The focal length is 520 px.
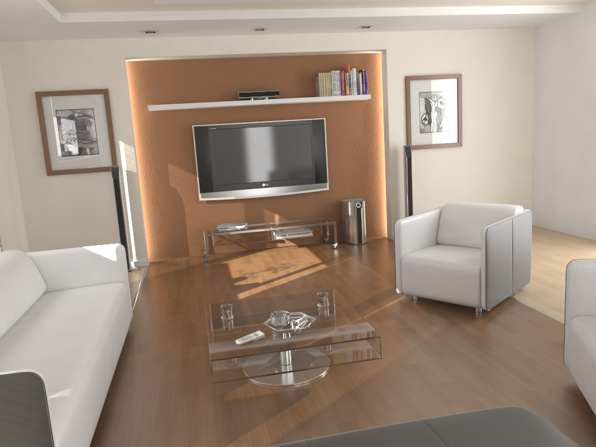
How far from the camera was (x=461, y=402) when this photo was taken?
2597 mm

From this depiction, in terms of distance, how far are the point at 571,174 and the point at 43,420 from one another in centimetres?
608

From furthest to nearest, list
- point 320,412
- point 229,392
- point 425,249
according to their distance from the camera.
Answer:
point 425,249, point 229,392, point 320,412

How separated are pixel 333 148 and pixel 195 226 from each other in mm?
1953

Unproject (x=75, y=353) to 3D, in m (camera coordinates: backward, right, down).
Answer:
(-2.54, -1.10, 0.64)

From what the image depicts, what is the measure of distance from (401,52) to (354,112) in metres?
0.88

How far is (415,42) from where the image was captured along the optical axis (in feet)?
20.3

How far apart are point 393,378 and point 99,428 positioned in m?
1.56

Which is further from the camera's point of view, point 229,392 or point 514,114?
point 514,114

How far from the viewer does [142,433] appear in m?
2.49

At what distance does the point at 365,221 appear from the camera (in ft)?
21.0

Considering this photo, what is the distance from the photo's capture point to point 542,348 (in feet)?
10.3

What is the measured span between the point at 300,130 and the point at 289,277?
2.04 meters

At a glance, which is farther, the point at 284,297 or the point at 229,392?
the point at 284,297

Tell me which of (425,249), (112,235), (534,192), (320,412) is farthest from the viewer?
(534,192)

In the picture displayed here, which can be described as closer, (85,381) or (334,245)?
(85,381)

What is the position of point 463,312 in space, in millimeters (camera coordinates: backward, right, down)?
(-3831, 1229, 663)

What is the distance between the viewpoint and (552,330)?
341 centimetres

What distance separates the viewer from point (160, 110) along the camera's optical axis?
19.6ft

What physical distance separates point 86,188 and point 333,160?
9.55 feet

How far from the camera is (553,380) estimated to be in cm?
275

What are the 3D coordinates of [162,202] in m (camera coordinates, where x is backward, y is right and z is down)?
(-6.13, -1.62, -0.25)

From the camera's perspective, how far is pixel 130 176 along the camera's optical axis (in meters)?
5.77
